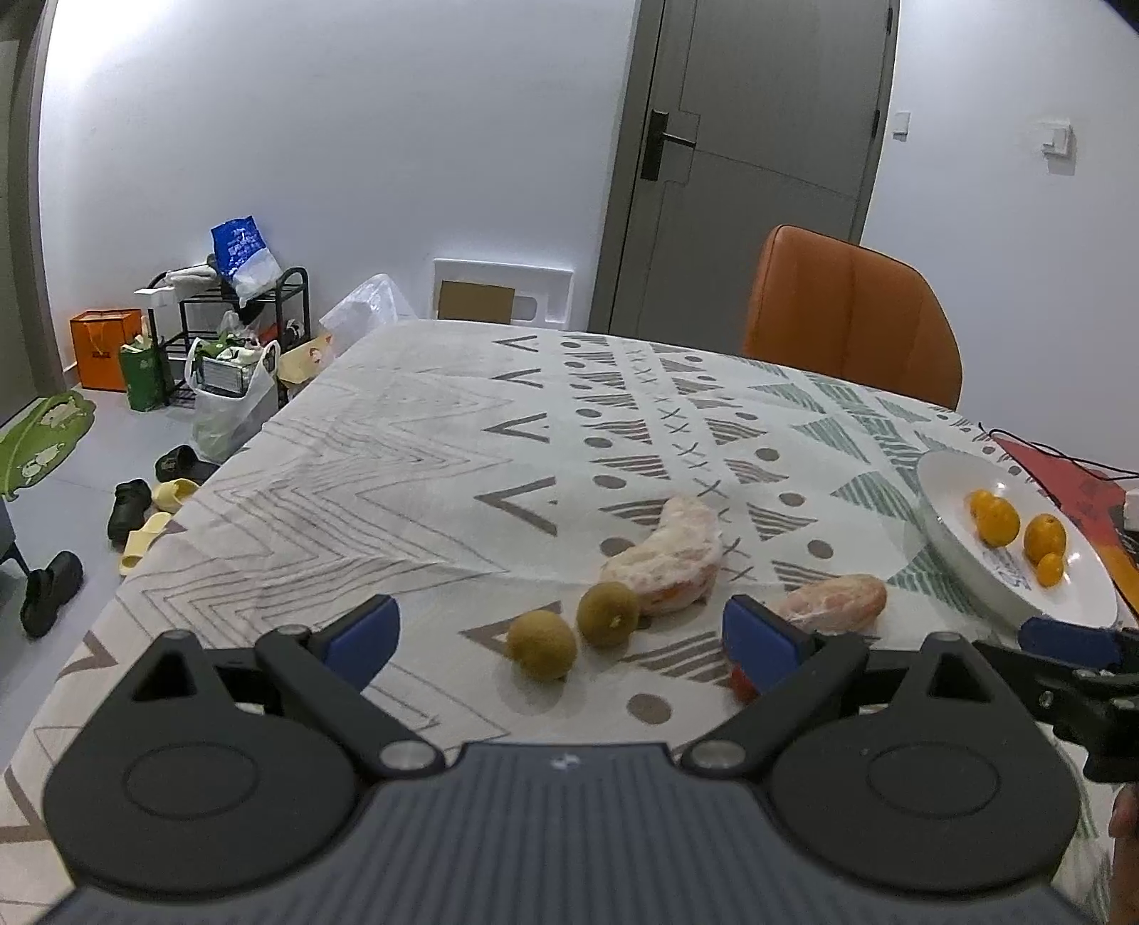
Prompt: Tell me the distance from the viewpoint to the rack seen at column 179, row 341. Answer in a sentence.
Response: From where the picture was taken, the rack seen at column 179, row 341 is about 163.0cm away.

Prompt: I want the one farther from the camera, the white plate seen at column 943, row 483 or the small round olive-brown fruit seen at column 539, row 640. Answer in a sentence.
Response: Of the pair the white plate seen at column 943, row 483 and the small round olive-brown fruit seen at column 539, row 640, the one farther out is the white plate.

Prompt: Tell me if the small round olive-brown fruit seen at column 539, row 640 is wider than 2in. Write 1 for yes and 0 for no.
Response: 0

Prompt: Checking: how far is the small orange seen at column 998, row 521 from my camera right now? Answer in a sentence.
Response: Seen from the camera, the small orange seen at column 998, row 521 lies at a depth of 29.1cm.

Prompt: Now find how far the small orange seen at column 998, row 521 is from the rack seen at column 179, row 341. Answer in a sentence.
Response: A string stretched from the rack seen at column 179, row 341 to the small orange seen at column 998, row 521 would measure 233.6cm.

